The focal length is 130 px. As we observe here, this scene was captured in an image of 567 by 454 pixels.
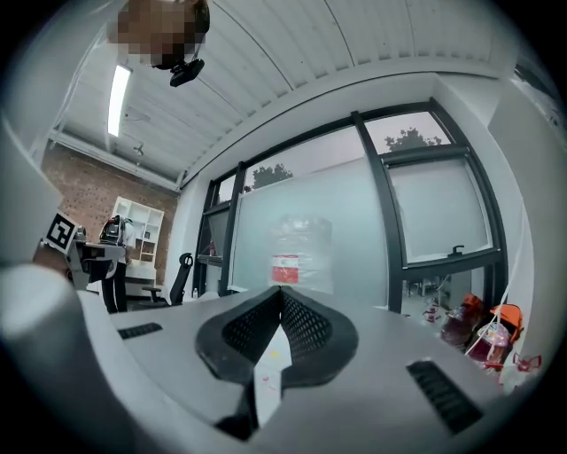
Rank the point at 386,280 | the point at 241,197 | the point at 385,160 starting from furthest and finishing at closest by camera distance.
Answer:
the point at 241,197, the point at 385,160, the point at 386,280

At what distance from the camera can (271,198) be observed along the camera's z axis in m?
1.49

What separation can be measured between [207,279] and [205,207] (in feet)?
4.25

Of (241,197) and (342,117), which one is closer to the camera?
(342,117)

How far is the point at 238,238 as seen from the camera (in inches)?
64.97

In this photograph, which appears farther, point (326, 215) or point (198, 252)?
point (198, 252)

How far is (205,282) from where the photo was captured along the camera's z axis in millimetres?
2013

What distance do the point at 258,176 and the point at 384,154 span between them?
1.48 m

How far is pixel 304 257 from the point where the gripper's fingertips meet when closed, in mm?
349

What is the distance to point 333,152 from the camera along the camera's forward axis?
1.21 meters

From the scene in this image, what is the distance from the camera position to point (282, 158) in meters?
1.60

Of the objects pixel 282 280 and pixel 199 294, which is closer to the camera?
pixel 282 280

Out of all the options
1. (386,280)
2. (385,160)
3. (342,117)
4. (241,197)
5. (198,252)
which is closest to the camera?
(386,280)

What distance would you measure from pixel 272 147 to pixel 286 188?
2.355 feet

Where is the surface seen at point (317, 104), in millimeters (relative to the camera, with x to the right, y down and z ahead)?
(349, -1193, 1060)

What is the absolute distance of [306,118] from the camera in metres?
1.23

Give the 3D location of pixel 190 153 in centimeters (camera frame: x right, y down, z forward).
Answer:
(-174.2, -129.8, 205.2)

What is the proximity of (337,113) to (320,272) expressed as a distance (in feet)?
5.09

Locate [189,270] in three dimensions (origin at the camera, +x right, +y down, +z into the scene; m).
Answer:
(-0.987, 0.496, 1.200)

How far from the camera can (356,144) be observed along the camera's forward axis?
42.84 inches

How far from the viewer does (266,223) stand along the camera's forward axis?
4.745 ft

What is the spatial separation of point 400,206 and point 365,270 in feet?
1.71

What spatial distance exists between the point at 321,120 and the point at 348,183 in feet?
2.70

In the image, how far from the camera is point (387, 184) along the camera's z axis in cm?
79.9

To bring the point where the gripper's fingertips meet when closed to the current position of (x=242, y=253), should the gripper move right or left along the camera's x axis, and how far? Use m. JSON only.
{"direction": "left", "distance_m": 0.480}

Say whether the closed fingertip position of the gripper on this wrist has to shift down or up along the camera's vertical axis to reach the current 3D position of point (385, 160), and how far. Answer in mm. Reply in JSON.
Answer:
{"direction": "up", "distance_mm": 533}

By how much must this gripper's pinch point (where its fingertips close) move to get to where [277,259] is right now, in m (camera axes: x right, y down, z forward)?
(-0.012, 0.083, 0.383)
